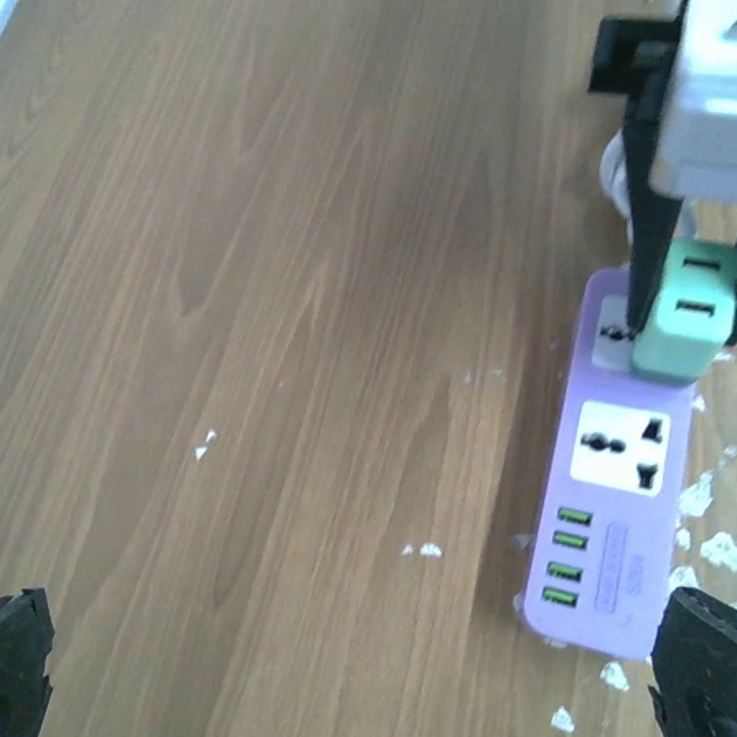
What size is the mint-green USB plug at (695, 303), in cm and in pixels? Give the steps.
Actual size ~ 5.3 cm
Opposite edges: (666, 379), (718, 244)
Size in pixels = sqrt((718 - 666)**2 + (379 - 244)**2) = 145 px
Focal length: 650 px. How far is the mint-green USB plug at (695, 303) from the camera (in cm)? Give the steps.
Distance from the camera = focal length * actual size / size in pixels = 650 * 5.3 / 145 = 23.8 cm
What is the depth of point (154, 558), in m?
0.311
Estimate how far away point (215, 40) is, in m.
0.428
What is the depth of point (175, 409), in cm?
33.7
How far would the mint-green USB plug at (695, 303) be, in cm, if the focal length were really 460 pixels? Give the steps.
Distance from the camera = focal length * actual size / size in pixels = 460 * 5.3 / 145 = 16.8 cm
